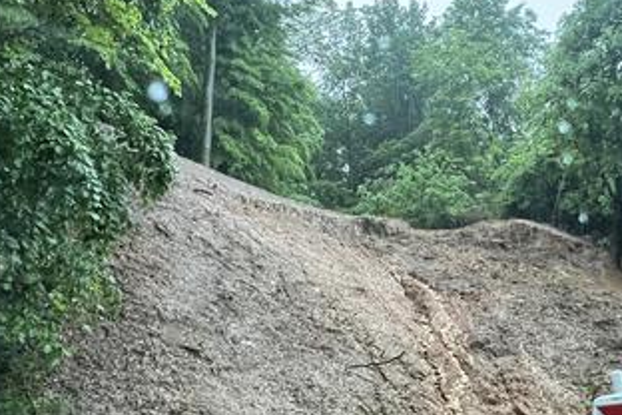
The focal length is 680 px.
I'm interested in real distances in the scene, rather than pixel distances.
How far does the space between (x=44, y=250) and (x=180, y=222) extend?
3525 mm

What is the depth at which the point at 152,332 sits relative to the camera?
19.1 ft

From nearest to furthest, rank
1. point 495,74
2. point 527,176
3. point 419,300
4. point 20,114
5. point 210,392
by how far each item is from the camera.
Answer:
point 20,114 < point 210,392 < point 419,300 < point 527,176 < point 495,74

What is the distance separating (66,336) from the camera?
5.33 meters

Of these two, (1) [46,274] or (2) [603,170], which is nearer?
(1) [46,274]

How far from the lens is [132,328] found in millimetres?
5795

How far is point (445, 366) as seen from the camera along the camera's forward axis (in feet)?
21.2

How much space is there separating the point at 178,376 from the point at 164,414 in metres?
0.48

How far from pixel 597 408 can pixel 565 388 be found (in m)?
4.29

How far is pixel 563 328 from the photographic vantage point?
24.0ft

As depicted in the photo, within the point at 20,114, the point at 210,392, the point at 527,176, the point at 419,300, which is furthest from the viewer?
the point at 527,176

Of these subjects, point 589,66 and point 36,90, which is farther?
point 589,66

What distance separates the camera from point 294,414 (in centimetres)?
520

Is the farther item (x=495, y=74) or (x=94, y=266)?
(x=495, y=74)

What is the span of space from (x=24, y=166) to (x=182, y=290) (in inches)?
103

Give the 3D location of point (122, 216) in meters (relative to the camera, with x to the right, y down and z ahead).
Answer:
(-1.20, 0.08, 4.67)

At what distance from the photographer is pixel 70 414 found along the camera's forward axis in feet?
15.4

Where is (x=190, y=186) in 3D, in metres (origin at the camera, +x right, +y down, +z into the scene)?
(-1.51, -0.23, 9.16)

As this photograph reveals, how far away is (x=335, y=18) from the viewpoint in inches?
717

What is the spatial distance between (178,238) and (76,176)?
3246mm

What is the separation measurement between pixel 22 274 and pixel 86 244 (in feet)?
1.50

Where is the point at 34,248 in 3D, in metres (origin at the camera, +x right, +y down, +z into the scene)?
(-1.56, 0.26, 4.16)

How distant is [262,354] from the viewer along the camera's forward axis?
592 cm
